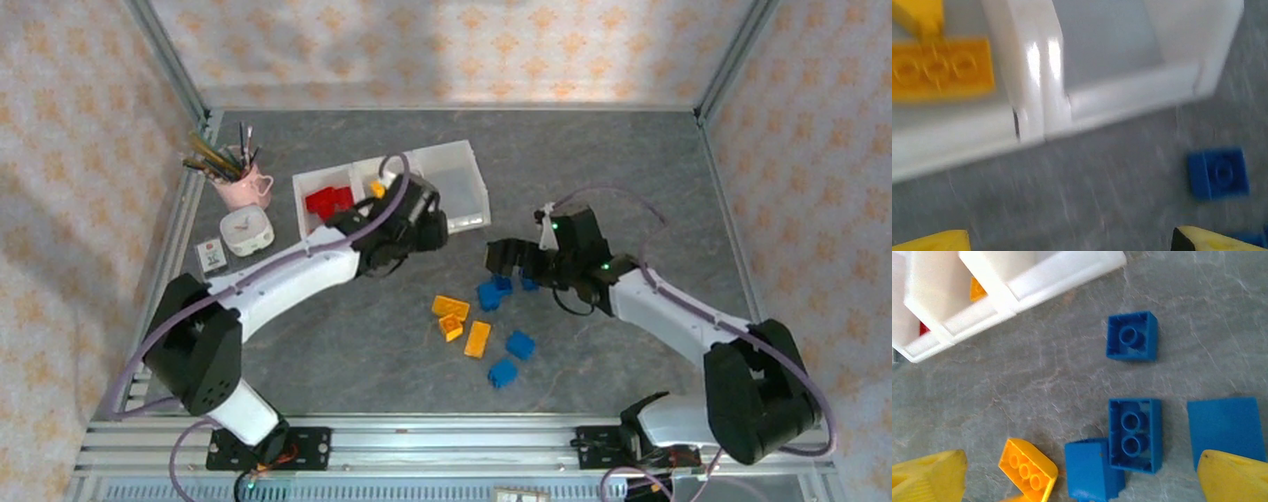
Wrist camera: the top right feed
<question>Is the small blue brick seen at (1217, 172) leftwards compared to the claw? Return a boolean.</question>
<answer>false</answer>
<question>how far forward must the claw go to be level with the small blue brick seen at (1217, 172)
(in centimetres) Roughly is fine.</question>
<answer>Looking down the gripper's axis, the fingertips are behind the small blue brick seen at (1217, 172) by 13 cm.</answer>
